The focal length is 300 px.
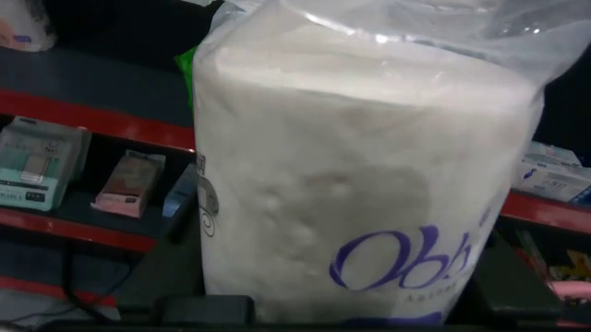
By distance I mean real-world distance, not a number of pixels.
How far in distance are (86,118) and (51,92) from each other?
0.233 feet

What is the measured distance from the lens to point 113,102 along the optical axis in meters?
0.492

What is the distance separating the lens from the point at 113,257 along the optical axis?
44.65 inches

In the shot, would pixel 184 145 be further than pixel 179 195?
No

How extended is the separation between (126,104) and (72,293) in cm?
93.3

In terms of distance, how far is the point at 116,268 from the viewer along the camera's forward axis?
1.115 m

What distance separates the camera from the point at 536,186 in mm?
495

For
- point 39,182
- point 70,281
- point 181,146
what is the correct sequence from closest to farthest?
point 181,146
point 39,182
point 70,281

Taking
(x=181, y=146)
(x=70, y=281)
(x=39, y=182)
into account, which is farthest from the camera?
(x=70, y=281)

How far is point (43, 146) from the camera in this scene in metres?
0.801

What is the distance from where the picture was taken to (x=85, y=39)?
57.0 cm

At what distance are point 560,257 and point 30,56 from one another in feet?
4.815

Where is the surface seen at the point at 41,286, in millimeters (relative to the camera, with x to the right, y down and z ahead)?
(-896, 417, 1061)

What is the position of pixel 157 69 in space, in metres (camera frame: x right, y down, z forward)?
(-0.262, -0.187, 0.572)

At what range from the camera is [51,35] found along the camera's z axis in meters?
0.559

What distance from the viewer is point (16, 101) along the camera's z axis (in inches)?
18.95

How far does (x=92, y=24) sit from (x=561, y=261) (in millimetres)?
1400

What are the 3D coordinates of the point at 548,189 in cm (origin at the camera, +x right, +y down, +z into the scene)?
(41.8, 3.5, 49.7)

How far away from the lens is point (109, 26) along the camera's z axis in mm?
557

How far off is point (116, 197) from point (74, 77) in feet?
1.262

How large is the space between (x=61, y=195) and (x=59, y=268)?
46.8cm

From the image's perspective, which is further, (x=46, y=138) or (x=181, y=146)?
(x=46, y=138)
